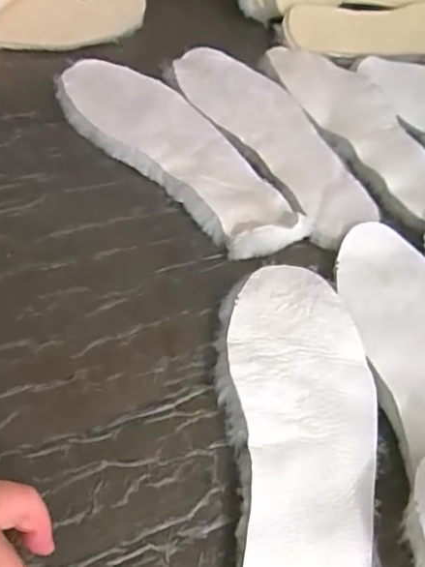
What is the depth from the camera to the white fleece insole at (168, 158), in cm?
50.5
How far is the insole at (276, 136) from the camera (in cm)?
53.2
